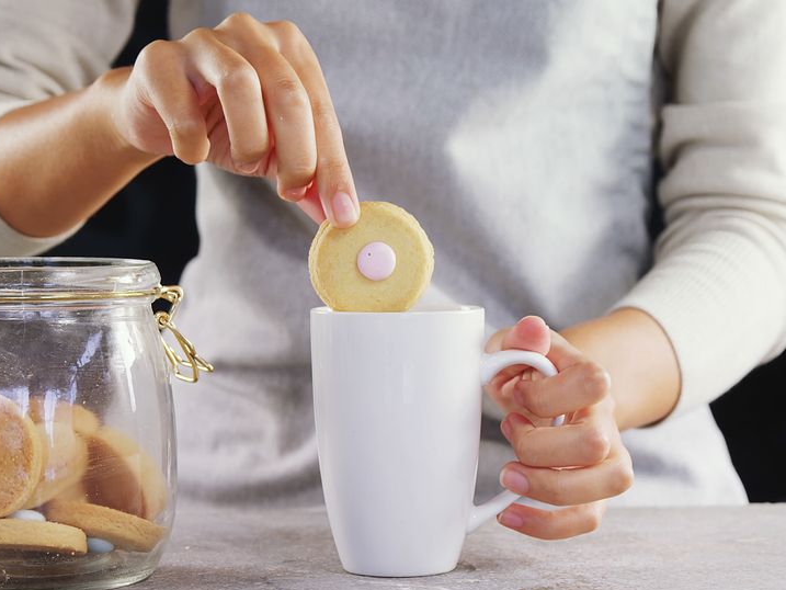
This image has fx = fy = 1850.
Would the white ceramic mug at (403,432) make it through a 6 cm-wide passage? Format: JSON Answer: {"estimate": false}
